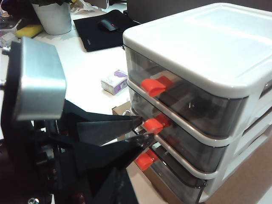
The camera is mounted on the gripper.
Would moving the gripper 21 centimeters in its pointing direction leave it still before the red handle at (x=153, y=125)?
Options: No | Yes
No
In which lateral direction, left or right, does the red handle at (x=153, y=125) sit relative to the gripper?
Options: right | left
right
